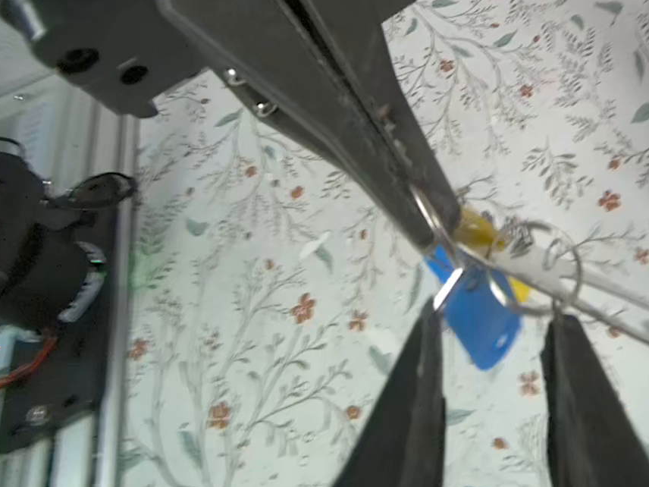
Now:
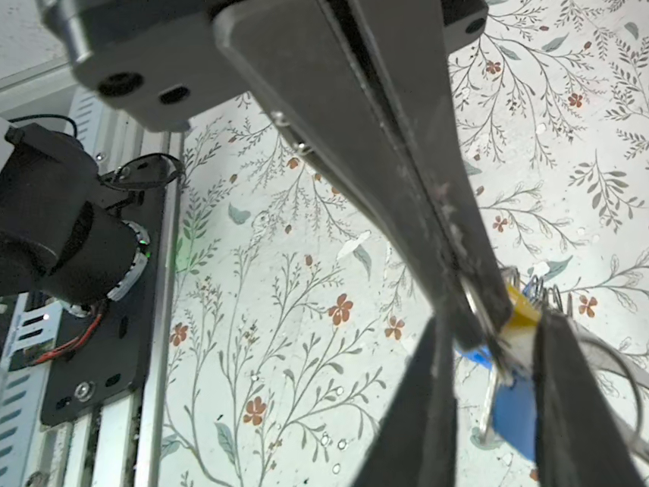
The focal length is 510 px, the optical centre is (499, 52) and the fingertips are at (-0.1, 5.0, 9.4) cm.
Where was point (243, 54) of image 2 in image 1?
[185, 15]
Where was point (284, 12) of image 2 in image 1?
out of view
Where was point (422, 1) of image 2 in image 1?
out of view
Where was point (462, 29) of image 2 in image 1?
out of view
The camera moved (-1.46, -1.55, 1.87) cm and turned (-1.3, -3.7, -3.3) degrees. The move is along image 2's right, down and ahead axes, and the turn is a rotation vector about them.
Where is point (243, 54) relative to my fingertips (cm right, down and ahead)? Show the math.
Match in image 1: (185, 15)
Lens distortion: small
Corrected for the turn = (185, 15) rotated by (1.3, 3.7, 3.3) degrees = (231, -12)
Parallax in y = -12 - 54 = -66 px
Pixels from centre = -12 - 52 = -64 px
Depth = (focal length * move down - pixels from centre * move ahead) / parallax = (510 * (-1.55) - (-64) * 1.87) / (-66) = (-790.5 - (-119.68)) / (-66) = -670.82 / (-66) = 10.2 cm
Right of the camera = (x - centre x) * depth / focal length = (243 - 499) * 10.2 / 510 = -5.1 cm
Down from the camera = (y - centre y) * depth / focal length = (54 - 52) * 10.2 / 510 = 0.0 cm
From the fingertips = (right, down, depth) - fingertips = (-5.1, 0.0, 10.2) - (-0.1, 5.0, 9.4) = (-5.0, -5.0, 0.8) cm
Is that point where the fingertips would close? no
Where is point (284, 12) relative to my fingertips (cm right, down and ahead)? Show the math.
Match in image 1: out of view, so can't triangulate
Depth by eye ~ 10.1 cm
Right of the camera = (x - centre x) * depth / focal length = (284 - 499) * 10.1 / 510 = -4.3 cm
Down from the camera = (y - centre y) * depth / focal length = (12 - 52) * 10.1 / 510 = -0.8 cm
From the fingertips = (right, down, depth) - fingertips = (-4.3, -0.8, 10.1) - (-0.1, 5.0, 9.4) = (-4.2, -5.8, 0.7) cm
Is that point where the fingertips would close? no
